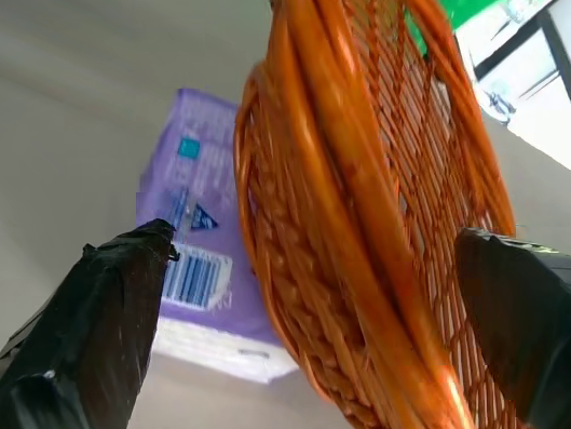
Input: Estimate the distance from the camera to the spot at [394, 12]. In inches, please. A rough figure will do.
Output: approx. 7 inches
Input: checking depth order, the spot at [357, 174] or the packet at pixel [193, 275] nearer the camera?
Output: the spot at [357, 174]
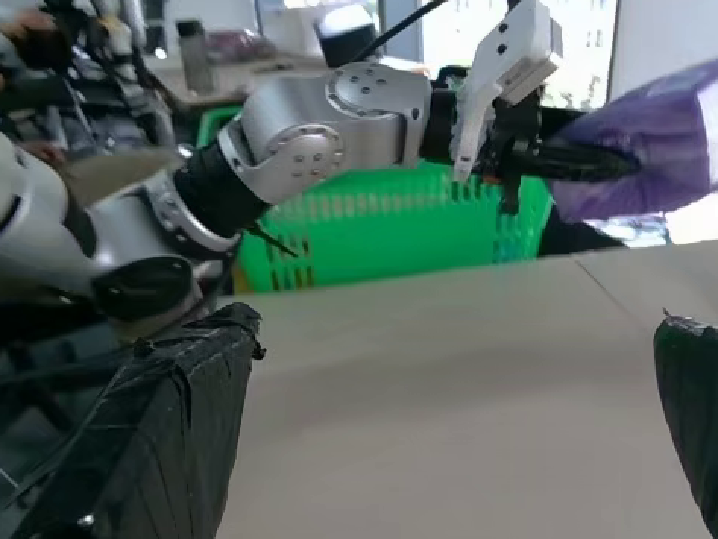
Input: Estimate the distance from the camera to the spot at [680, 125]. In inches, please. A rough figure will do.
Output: approx. 13 inches
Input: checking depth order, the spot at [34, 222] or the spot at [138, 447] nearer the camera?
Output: the spot at [138, 447]
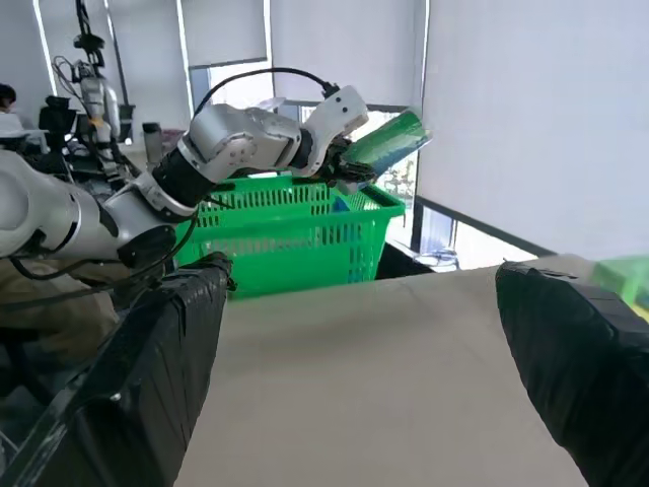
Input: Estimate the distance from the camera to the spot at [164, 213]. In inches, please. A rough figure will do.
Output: approx. 16 inches
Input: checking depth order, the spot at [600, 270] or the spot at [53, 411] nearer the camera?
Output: the spot at [53, 411]
